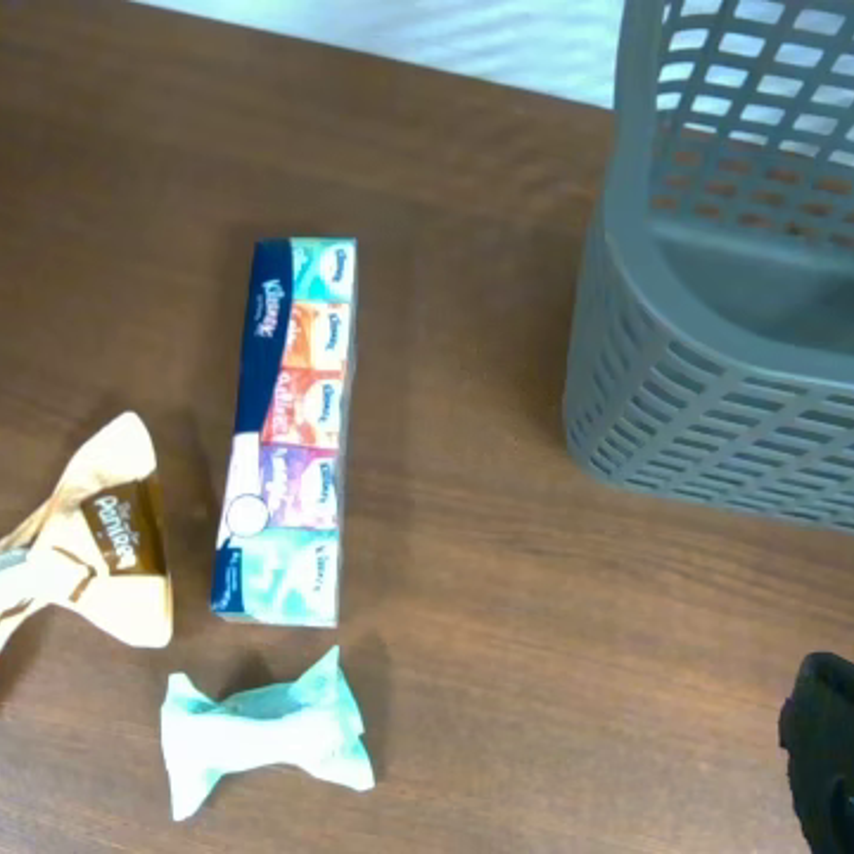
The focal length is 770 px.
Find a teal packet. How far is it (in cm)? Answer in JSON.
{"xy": [281, 724], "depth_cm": 43.2}
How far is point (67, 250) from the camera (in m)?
0.599
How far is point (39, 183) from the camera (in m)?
0.620
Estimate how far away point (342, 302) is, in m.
0.533
